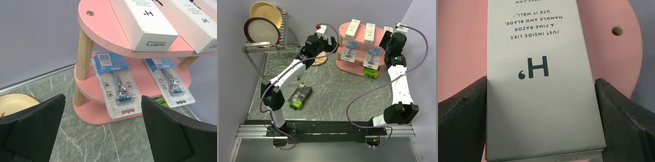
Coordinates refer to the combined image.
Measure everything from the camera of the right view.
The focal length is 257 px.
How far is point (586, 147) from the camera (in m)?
0.12
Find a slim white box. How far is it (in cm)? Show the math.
Pixel: (543, 47)
Endpoints: (487, 52), (585, 42)
Size in the image = sqrt((585 - 487)^2 + (52 - 42)^2) = 99 px
Real size: about 5.5 cm
Distance from the camera = focal length * real size / size in the image = 257 * 5.5 / 99 = 14.3 cm
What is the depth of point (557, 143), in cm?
11.7
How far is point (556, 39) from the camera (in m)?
0.15
